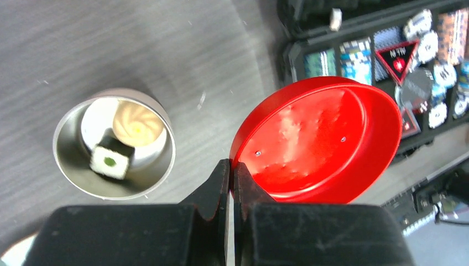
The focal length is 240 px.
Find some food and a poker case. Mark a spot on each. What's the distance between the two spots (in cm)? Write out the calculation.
Food: at (137, 124), depth ≈ 26.6 cm
Poker case: at (373, 19), depth ≈ 28.9 cm
Gap in the image plane ≈ 30.7 cm
Depth gap = 28.9 - 26.6 = 2.3 cm
Straight-line distance = √(gap in the image plane² + depth gap²) = √(30.7² + 2.3²) = 30.8 cm
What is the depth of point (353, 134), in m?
0.17
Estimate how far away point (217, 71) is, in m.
0.31
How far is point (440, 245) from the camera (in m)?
0.61
